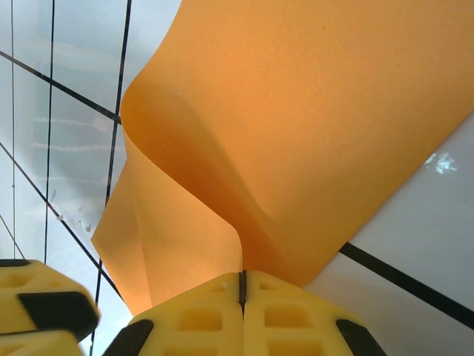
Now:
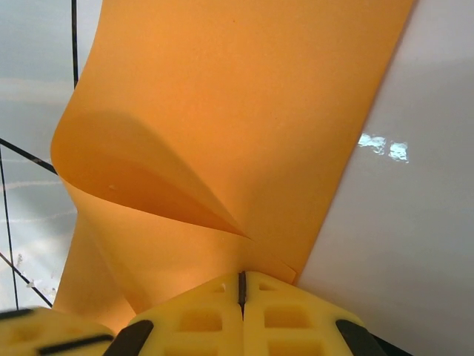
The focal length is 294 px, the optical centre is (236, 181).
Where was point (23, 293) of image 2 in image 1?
[52, 225]
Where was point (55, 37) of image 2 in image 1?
out of view
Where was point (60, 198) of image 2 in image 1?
[99, 134]
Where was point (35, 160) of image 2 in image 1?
[82, 99]
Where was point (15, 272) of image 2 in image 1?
[48, 206]
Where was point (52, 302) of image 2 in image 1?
[77, 234]
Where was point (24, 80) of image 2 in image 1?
[84, 25]
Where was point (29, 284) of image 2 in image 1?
[59, 217]
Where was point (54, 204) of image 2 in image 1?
[92, 140]
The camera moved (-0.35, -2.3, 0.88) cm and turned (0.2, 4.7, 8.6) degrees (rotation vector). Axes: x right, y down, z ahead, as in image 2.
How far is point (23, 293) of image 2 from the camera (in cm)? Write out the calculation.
Same point in image 1: (52, 225)
Lens distortion: small
Corrected for the turn = (52, 225) rotated by (-0.2, -4.7, -8.6) degrees = (26, 259)
Parallax in y = 259 - 293 = -34 px
Pixels from centre = 259 - 181 = 78 px
Depth = (focal length * move down - pixels from centre * move ahead) / parallax = (294 * (-2.3) - 78 * 0.88) / (-34) = (-676.2 - 68.64) / (-34) = -744.84 / (-34) = 21.9 cm
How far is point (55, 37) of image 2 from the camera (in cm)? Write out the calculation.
Same point in image 1: out of view, so can't triangulate
Depth by eye: about 13.3 cm
